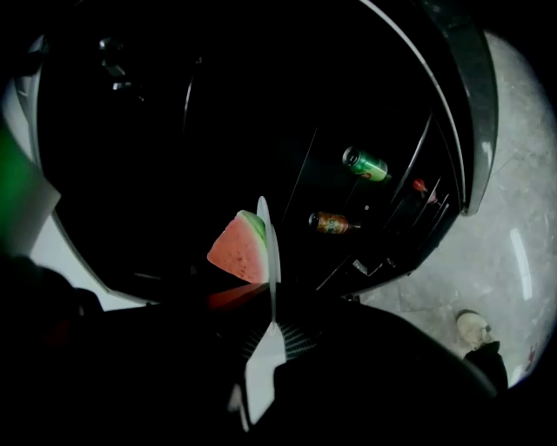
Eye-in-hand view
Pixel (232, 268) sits 13 centimetres from the camera.
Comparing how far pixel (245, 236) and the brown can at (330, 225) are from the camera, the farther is the brown can at (330, 225).
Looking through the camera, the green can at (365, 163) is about 25 centimetres away.
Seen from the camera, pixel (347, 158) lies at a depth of 27 centimetres.
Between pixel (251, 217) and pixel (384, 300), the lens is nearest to pixel (251, 217).
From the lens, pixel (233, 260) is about 13 centimetres away.
